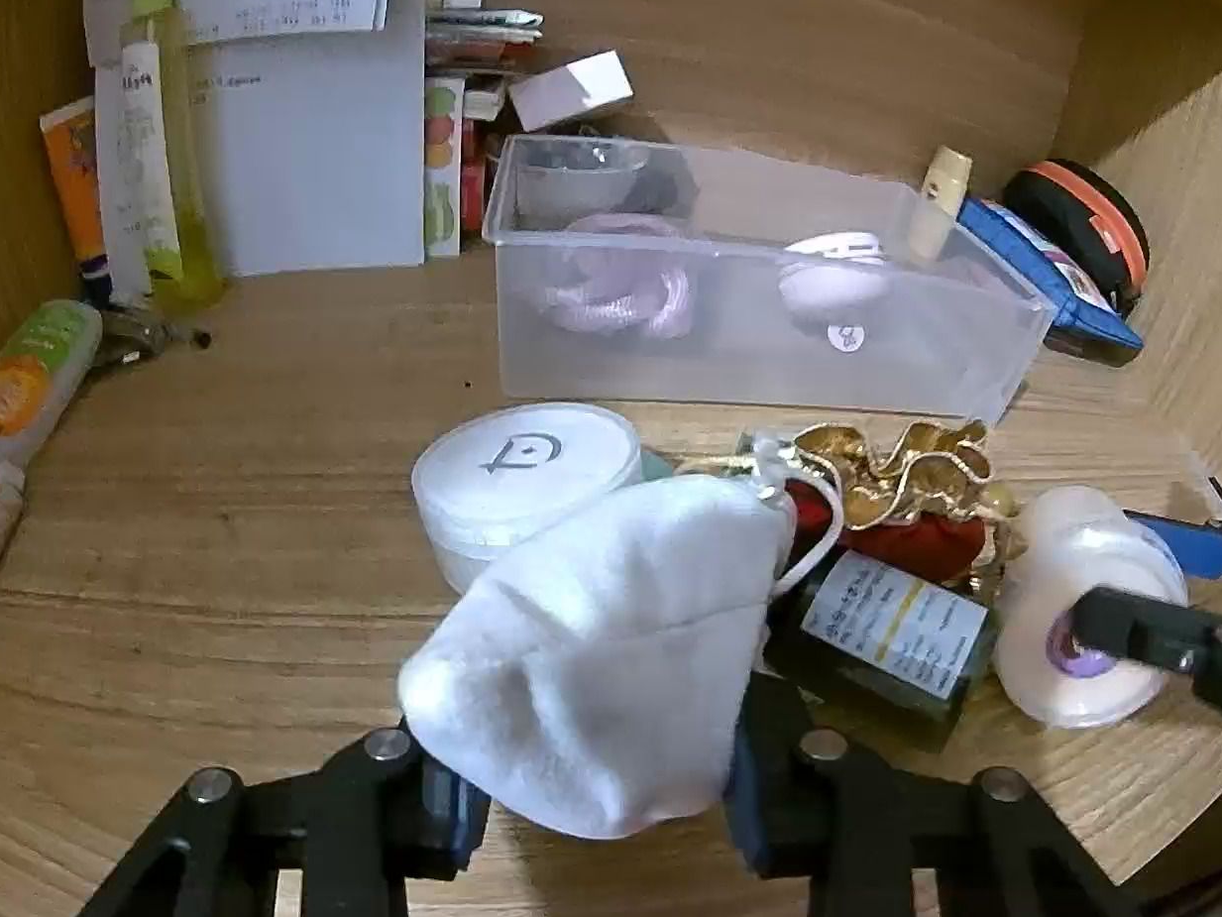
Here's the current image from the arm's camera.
Operator: I'm about to grab the white cloth drawstring pouch at <598, 637>. How wide is it?
Robot: Approximately 1.8 inches.
Operator: the white cloth drawstring pouch at <598, 637> or the dark green bottle at <887, 637> nearer to camera
Robot: The white cloth drawstring pouch.
Operator: Quick one: depth of the round white tin at <525, 473>?
Robot: Approximately 6.2 inches.
